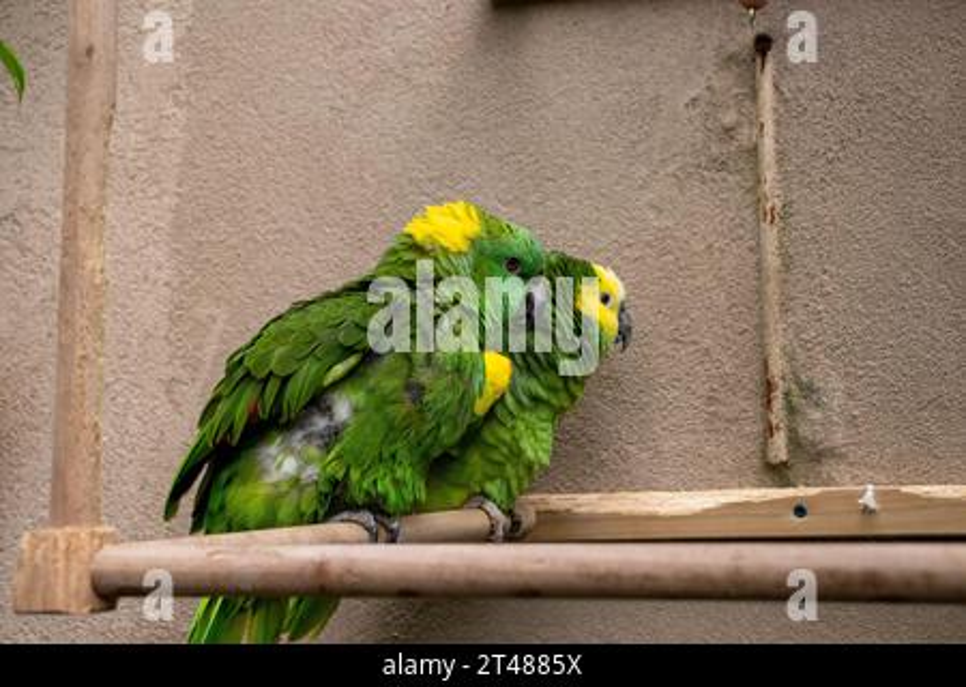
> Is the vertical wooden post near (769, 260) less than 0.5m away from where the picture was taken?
No
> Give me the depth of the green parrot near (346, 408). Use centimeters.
110.2
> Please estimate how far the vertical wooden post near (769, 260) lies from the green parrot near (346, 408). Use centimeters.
29.5
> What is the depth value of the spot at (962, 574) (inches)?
30.0
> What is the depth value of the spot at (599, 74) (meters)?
1.229
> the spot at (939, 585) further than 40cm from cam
Yes
